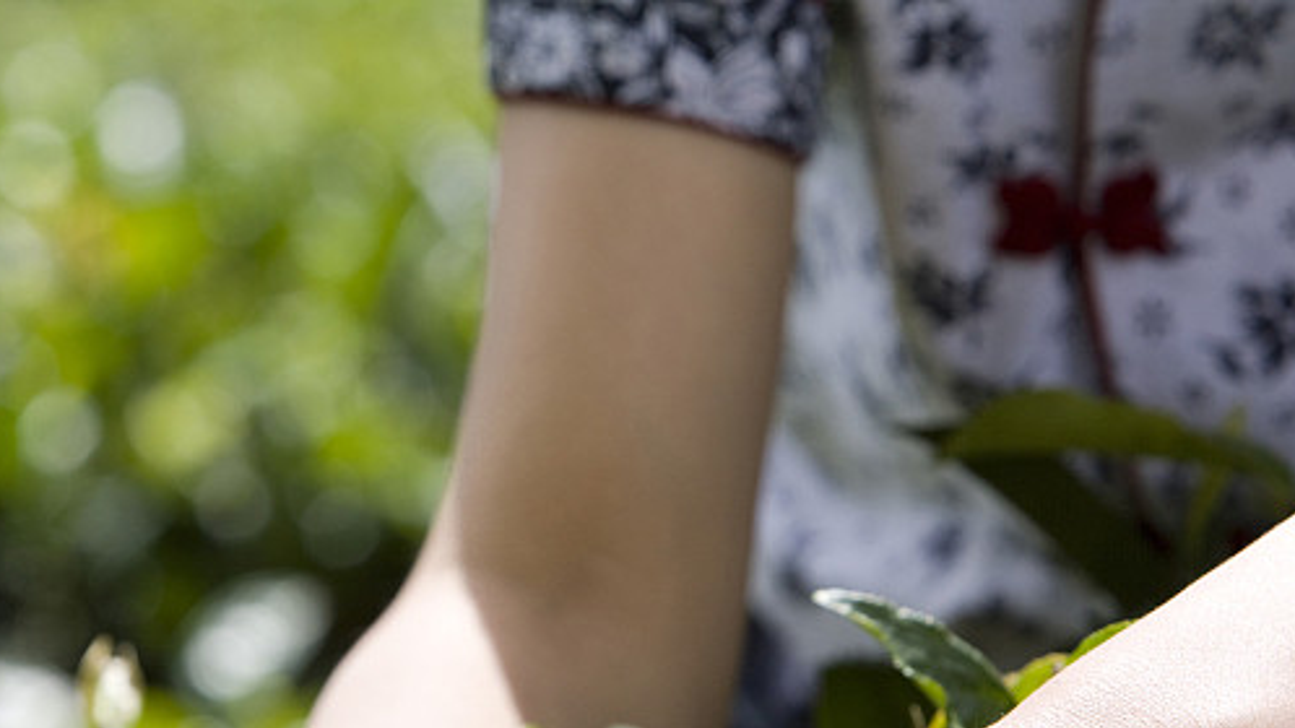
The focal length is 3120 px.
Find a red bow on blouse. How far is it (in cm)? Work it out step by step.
Position in the image: (1075, 224)
Opposite edges: (1002, 217), (1163, 222)
Size in the image = sqrt((1163 - 1002)**2 + (222 - 217)**2) = 161 px
Actual size ~ 4.1 cm
Distance from the camera = focal length * actual size / size in the image = 3120 * 4.1 / 161 = 79.5 cm
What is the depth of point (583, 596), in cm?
75.1
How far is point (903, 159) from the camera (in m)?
0.80
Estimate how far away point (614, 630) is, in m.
0.75
